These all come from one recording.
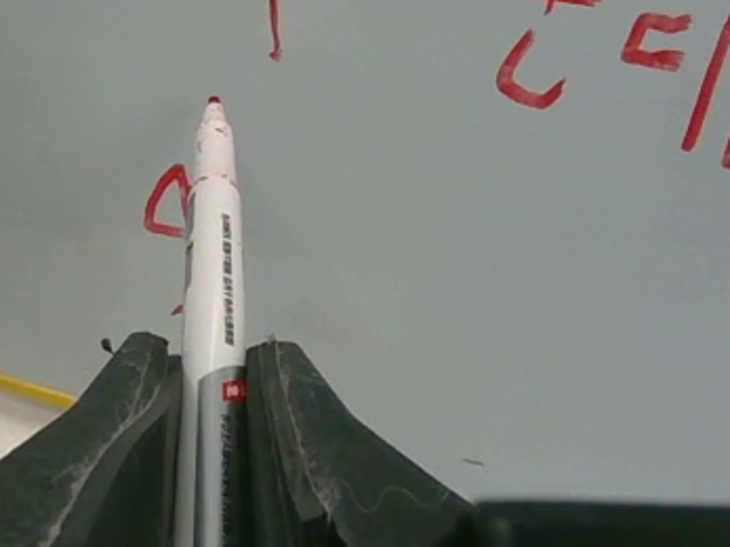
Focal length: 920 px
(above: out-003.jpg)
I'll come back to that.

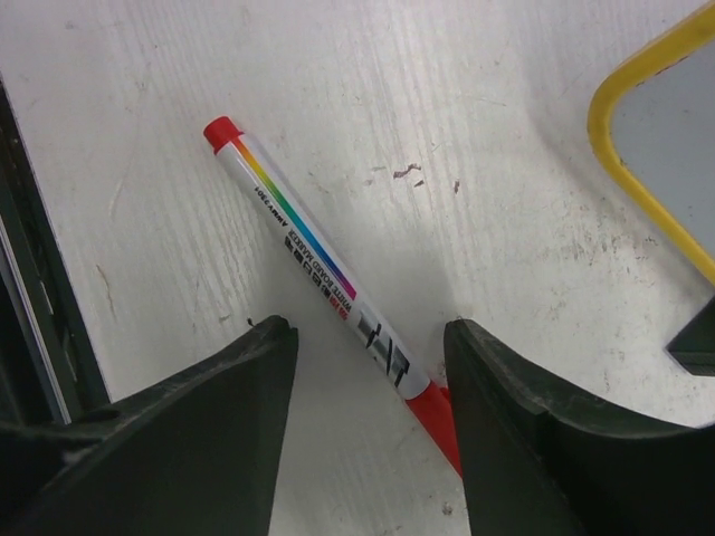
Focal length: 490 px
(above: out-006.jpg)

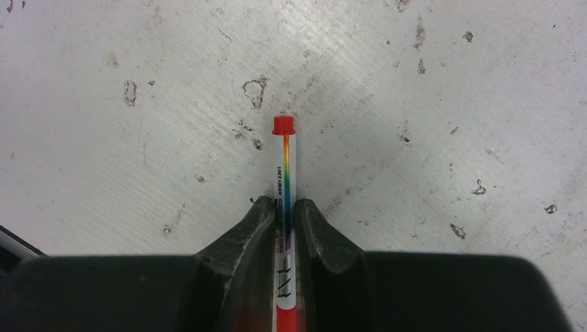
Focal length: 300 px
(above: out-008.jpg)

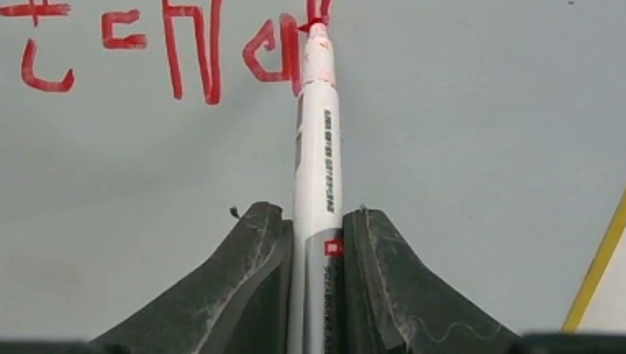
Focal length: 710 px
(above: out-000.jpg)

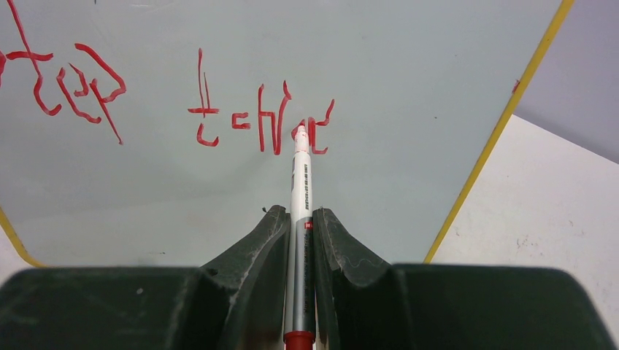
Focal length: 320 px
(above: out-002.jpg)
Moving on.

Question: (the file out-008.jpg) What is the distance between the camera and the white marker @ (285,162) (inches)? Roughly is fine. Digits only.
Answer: 5

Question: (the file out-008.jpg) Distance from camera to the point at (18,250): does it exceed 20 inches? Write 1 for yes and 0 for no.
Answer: 0

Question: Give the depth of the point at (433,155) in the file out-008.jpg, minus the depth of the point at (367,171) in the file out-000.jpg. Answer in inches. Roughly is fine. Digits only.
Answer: -3

